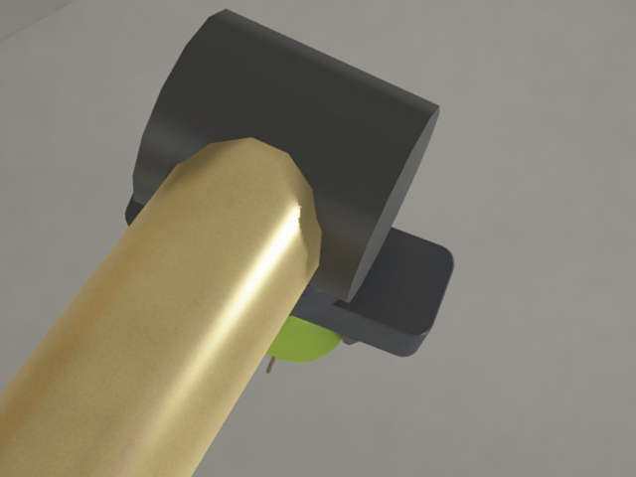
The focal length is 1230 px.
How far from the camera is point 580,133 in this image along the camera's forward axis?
2030 mm

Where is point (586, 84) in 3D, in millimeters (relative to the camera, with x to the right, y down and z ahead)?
(451, -257, 2054)

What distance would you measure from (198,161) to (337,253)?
0.05 metres

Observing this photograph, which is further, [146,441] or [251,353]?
[251,353]

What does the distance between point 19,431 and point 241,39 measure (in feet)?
0.50

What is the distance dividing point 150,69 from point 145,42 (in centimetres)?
5.0

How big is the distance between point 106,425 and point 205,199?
81 millimetres

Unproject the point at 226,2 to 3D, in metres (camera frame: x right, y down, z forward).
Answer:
(-0.157, -0.402, 2.089)

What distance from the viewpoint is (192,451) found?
33.2 cm

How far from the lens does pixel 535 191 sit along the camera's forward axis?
6.569ft

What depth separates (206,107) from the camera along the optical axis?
383 mm

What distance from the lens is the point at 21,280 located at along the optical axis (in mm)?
1952

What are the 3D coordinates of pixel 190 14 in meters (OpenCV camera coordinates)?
(-0.217, -0.381, 2.082)

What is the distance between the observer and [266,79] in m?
0.39

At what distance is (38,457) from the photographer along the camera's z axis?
0.992 ft

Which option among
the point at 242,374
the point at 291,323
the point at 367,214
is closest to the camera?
the point at 242,374

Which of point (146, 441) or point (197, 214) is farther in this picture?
point (197, 214)

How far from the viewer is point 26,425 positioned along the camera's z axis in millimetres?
309

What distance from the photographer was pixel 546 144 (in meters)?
2.02

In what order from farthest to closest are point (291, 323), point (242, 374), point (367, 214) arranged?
1. point (291, 323)
2. point (367, 214)
3. point (242, 374)

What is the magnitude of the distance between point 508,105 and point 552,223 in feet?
0.70
